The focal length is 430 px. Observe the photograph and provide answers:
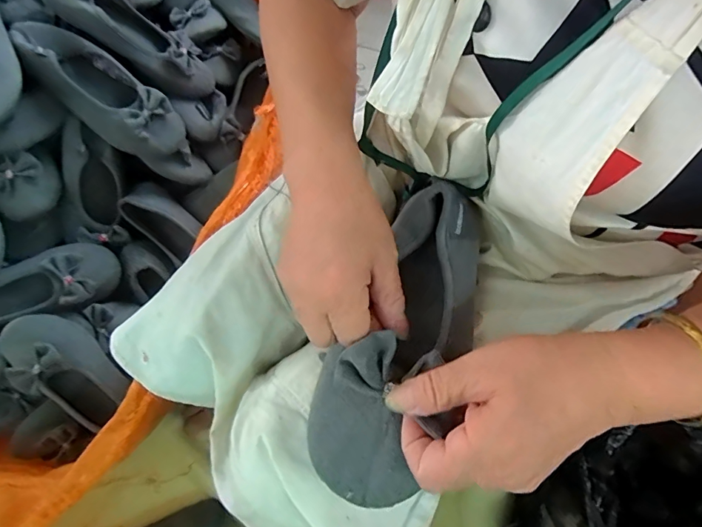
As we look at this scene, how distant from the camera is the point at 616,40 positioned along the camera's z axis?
0.526 feet

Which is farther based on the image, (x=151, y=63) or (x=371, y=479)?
(x=151, y=63)

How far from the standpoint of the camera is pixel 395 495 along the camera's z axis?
0.877 feet

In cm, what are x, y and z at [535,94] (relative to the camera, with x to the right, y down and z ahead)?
(8.7, -8.1, 19.8)

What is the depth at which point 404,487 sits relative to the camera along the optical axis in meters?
0.27

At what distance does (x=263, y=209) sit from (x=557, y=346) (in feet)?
0.85

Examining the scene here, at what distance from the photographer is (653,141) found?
0.625 ft

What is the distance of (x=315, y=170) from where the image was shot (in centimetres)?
28.0

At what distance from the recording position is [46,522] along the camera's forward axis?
0.45 metres

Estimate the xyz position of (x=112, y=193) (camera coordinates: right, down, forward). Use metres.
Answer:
(-0.400, -0.118, 0.704)

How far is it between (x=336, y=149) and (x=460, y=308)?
142mm

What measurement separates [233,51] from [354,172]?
0.60 metres

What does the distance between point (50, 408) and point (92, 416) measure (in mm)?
56

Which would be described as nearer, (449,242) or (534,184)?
(534,184)

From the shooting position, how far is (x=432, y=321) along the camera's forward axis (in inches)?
13.10

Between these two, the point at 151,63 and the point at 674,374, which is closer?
the point at 674,374

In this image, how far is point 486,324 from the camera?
0.34m

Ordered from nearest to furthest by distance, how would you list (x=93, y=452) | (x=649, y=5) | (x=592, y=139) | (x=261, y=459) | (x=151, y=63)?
(x=649, y=5)
(x=592, y=139)
(x=261, y=459)
(x=93, y=452)
(x=151, y=63)

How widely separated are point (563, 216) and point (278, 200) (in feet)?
0.80

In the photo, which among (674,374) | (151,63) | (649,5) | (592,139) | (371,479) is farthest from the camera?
(151,63)

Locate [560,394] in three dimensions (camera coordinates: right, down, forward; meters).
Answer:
(0.105, 0.065, 0.220)

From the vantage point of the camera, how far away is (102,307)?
637mm

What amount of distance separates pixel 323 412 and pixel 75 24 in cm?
68.0
